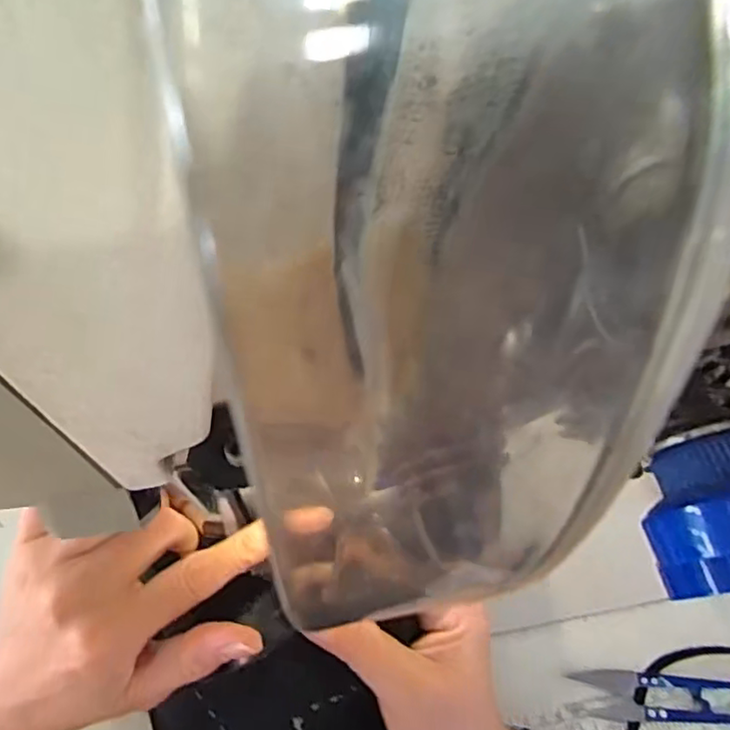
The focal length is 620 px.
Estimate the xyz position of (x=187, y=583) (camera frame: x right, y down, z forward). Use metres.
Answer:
(-0.071, 0.083, 0.232)

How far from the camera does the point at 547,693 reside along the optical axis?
414mm

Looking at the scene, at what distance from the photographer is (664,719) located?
1.353 ft

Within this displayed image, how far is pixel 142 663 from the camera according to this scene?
0.760 feet

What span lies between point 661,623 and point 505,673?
0.11 metres

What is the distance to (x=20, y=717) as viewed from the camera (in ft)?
0.74

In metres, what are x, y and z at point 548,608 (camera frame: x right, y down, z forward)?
(0.110, 0.155, 0.426)

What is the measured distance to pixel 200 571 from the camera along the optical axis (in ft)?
0.77

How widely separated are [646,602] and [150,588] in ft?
1.15

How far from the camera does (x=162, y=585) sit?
0.23m

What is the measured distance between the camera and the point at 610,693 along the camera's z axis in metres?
0.42

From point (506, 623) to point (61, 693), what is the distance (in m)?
0.29

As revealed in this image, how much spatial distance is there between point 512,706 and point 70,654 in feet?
0.97

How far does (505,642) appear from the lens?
0.42m

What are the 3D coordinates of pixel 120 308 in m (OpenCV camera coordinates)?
(-0.030, -0.007, 0.071)

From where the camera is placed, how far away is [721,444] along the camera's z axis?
84mm
